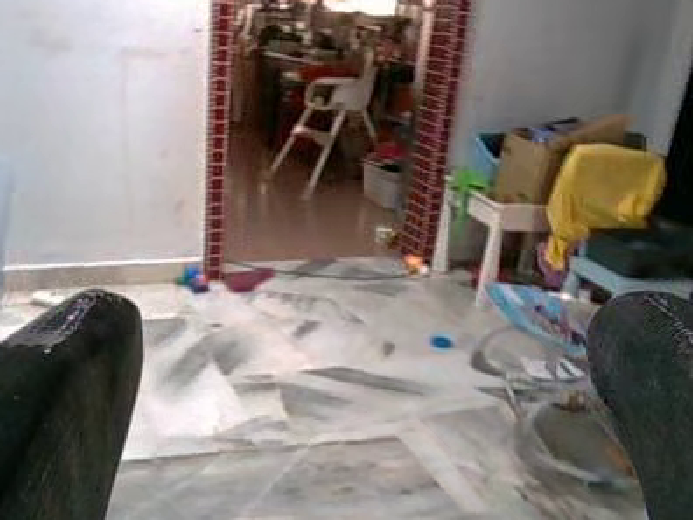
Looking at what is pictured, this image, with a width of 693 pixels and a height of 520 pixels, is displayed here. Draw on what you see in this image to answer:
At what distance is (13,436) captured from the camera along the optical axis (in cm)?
6.2

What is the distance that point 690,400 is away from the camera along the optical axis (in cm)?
8.0

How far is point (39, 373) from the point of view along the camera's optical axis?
69mm

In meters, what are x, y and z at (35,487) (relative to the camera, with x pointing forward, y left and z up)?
(0.064, 0.029, -0.021)

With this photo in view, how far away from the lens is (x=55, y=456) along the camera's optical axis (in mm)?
67

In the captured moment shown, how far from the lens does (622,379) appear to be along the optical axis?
0.316ft

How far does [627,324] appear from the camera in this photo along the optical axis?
98 millimetres

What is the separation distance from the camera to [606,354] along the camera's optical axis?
103mm

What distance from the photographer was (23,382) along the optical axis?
0.067m

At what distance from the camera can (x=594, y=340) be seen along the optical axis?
4.36 inches

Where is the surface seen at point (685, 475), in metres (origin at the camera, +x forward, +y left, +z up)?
(0.082, -0.038, -0.024)
